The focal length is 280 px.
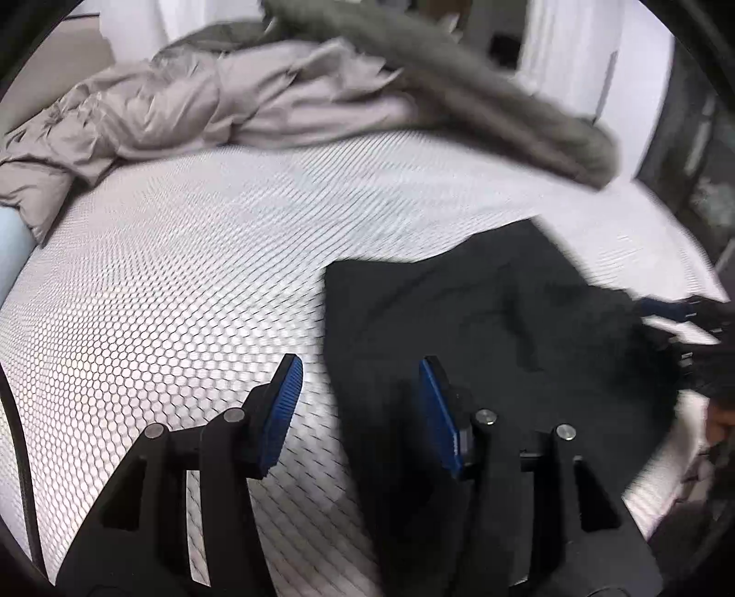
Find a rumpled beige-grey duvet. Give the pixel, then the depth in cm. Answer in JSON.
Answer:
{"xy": [229, 101], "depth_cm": 38.1}

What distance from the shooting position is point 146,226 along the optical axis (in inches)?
11.96

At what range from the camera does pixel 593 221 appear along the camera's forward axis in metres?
0.395

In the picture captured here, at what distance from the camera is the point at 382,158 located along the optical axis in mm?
440

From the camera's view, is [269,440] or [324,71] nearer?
[269,440]

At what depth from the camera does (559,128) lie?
0.388 metres

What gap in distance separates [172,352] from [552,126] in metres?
0.675

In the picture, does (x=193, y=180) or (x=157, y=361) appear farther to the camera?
(x=193, y=180)

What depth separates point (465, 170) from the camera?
1.447ft

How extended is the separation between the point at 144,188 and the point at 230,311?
0.350m

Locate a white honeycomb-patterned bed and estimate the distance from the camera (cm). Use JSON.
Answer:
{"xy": [183, 285], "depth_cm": 24.5}

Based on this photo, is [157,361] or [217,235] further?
[217,235]

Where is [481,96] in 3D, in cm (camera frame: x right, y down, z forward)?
(22.1, -36.4, 39.5)

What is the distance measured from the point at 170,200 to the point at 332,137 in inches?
11.60

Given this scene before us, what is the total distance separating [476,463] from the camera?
2.51 inches

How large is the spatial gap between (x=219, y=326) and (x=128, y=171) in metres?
0.487

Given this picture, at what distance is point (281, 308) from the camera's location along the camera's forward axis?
23.8cm

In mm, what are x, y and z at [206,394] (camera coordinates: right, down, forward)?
(-111, 71, 180)

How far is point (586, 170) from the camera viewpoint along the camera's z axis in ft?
1.386
